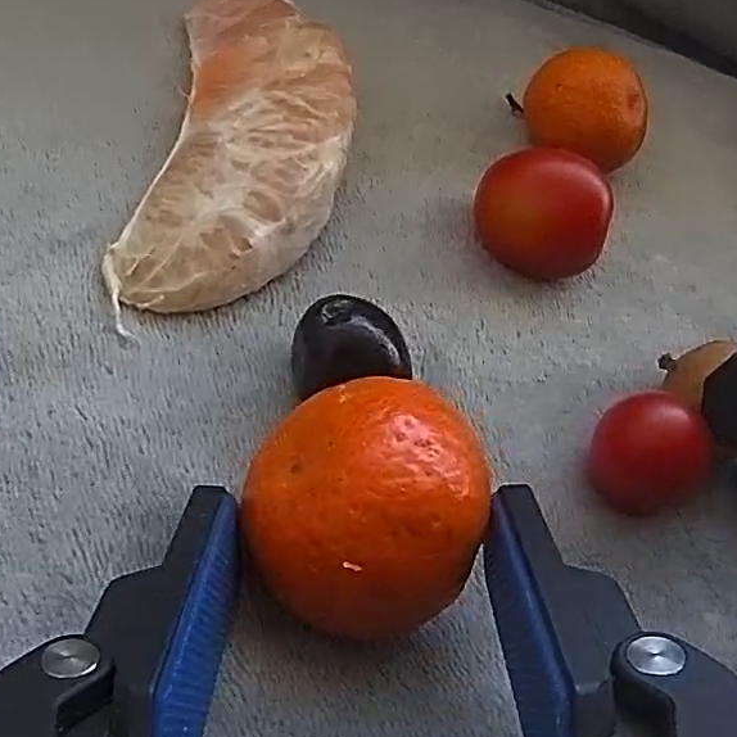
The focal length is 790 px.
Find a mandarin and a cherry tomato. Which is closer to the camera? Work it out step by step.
Mandarin: pixel (366, 496), depth ≈ 10.4 cm
Cherry tomato: pixel (545, 200), depth ≈ 17.5 cm
Comparison: 10.4 < 17.5
Closer: mandarin
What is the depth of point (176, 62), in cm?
19.9
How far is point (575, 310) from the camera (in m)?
0.184
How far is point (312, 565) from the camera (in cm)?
10.4
